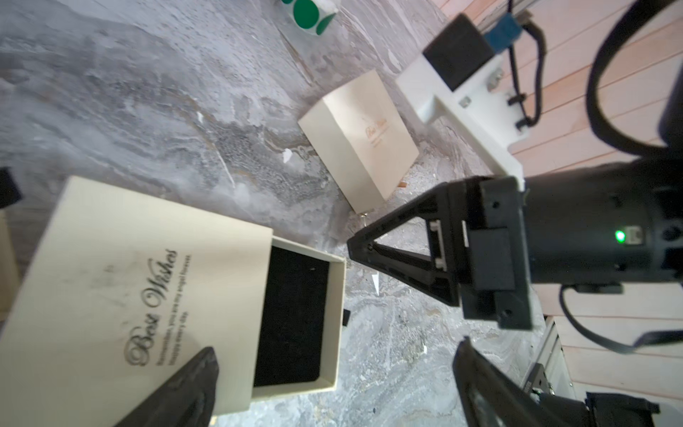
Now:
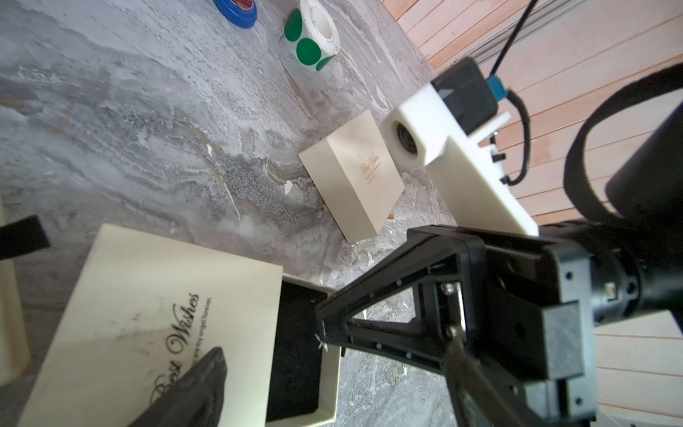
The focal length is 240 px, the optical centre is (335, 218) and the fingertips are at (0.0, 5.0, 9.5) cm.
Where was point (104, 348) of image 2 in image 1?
[75, 296]
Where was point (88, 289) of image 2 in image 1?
[56, 238]
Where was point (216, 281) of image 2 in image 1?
[196, 239]
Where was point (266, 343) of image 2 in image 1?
[253, 302]
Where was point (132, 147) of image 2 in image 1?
[119, 114]
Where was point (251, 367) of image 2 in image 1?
[236, 325]
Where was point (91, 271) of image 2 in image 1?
[59, 221]
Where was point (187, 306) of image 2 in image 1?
[164, 261]
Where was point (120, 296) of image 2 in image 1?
[91, 247]
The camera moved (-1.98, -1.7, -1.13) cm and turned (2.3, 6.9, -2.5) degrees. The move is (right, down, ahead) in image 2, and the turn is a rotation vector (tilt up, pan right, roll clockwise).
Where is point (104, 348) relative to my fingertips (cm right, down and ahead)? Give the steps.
Match in image 1: (75, 296)
Lens distortion: small
Corrected for the turn = (75, 296) rotated by (-2.3, -6.9, 2.5) degrees = (-7, 306)
Shift in x = -7 - 104 = -111 px
Pixels from centre = -7 - 335 = -342 px
Depth = (focal length * move right - pixels from centre * move ahead) / shift = (240 * (-1.98) - (-342) * (-1.13)) / (-111) = (-475.2 - 386.46) / (-111) = -861.66 / (-111) = 7.8 cm
Right of the camera ~ -7.5 cm
Down from the camera ~ 4.0 cm
Offset = (right, down, depth) - fingertips = (-7.5, 4.0, 7.8) - (0.0, 5.0, 9.5) = (-7.5, -1.0, -1.7) cm
Is that point where the fingertips would close? no
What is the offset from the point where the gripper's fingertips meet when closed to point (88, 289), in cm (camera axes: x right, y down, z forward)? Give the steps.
Match in image 1: (56, 238)
Lens distortion: small
Corrected for the turn = (56, 238) rotated by (-2.3, -6.9, 2.5) degrees = (-26, 237)
Shift in x = -26 - 88 = -114 px
Pixels from centre = -26 - 335 = -361 px
Depth = (focal length * move right - pixels from centre * move ahead) / shift = (240 * (-1.98) - (-361) * (-1.13)) / (-114) = (-475.2 - 407.93) / (-114) = -883.13 / (-114) = 7.7 cm
Right of the camera ~ -7.9 cm
Down from the camera ~ 2.1 cm
Offset = (right, down, depth) - fingertips = (-7.9, 2.1, 7.7) - (0.0, 5.0, 9.5) = (-7.9, -2.9, -1.8) cm
Is that point where the fingertips would close? no
